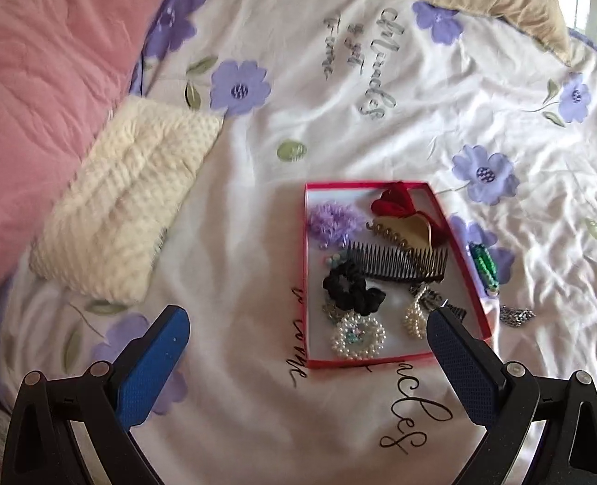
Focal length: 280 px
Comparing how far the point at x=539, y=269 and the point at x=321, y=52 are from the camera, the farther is the point at x=321, y=52.
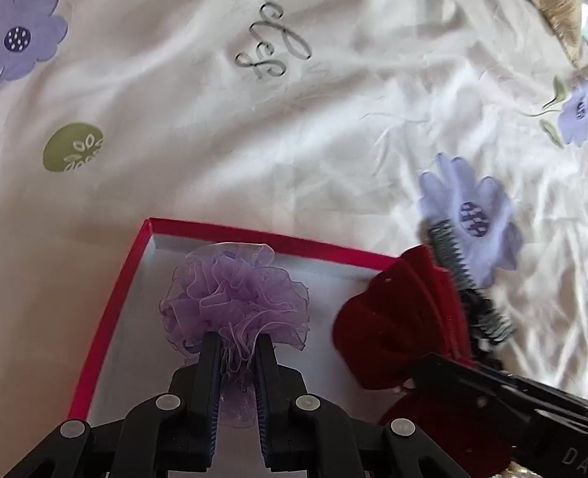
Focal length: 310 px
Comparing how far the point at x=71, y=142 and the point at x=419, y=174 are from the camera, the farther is the point at x=419, y=174.
